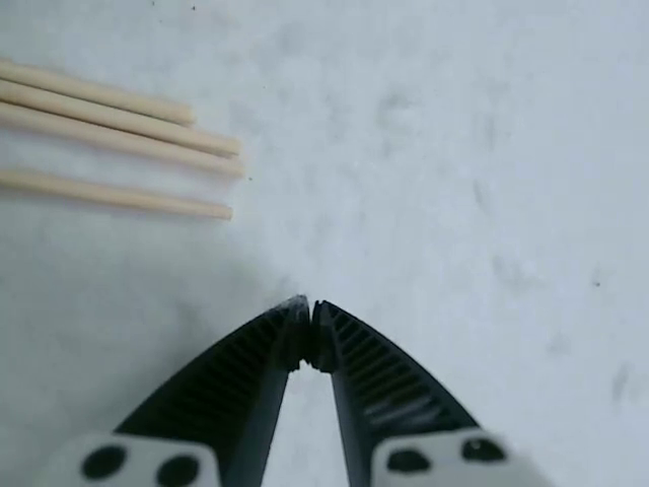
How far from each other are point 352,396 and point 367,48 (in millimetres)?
125

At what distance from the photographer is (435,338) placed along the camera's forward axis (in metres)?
0.161

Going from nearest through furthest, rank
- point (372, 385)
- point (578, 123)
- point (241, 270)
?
point (372, 385), point (241, 270), point (578, 123)

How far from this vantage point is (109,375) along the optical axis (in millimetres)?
126

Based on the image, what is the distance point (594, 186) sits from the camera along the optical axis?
0.196 metres

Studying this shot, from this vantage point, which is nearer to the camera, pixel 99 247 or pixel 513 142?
pixel 99 247

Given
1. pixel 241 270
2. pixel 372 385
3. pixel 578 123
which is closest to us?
pixel 372 385

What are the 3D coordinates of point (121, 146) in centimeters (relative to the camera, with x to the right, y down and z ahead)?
(-6.2, -2.8, 13.4)

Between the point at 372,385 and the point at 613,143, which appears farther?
the point at 613,143

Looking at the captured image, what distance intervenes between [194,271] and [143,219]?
0.021 m

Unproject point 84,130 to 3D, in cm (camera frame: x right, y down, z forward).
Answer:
(-7.1, -3.2, 13.1)

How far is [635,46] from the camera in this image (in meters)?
0.215

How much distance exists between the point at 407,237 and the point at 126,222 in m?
0.091

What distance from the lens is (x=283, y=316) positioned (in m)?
0.125

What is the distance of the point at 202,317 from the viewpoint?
0.446 ft

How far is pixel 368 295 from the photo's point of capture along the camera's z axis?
155 mm

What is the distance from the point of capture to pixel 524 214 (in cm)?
18.1

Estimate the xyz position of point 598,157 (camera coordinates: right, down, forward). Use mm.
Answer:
(114, -37, 199)

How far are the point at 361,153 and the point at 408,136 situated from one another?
0.80 inches

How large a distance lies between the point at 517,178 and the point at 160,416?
0.506ft

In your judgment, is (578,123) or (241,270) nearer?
(241,270)

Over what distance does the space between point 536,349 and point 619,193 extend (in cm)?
8.2

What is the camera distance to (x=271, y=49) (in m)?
0.154
